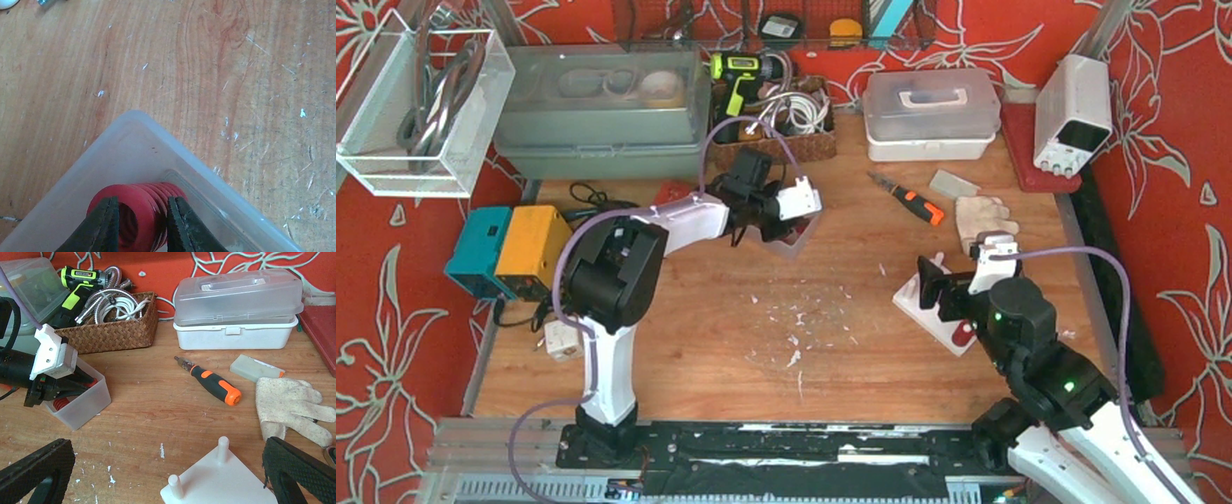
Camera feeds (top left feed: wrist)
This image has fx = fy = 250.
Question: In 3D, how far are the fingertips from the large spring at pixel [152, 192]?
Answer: 0.008 meters.

